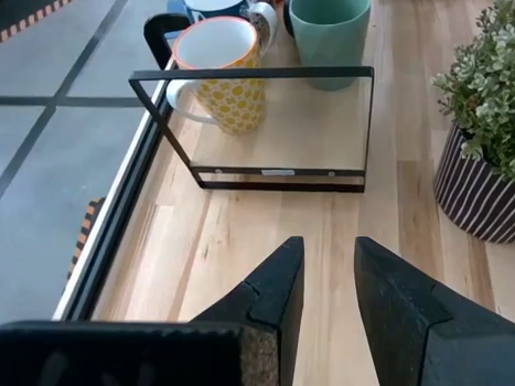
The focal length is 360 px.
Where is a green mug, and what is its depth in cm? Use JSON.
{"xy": [329, 11], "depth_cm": 43.4}
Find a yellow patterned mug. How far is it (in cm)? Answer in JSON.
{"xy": [216, 44], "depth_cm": 37.7}
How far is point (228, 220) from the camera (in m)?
0.424
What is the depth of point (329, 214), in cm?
41.2
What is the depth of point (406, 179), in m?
0.426
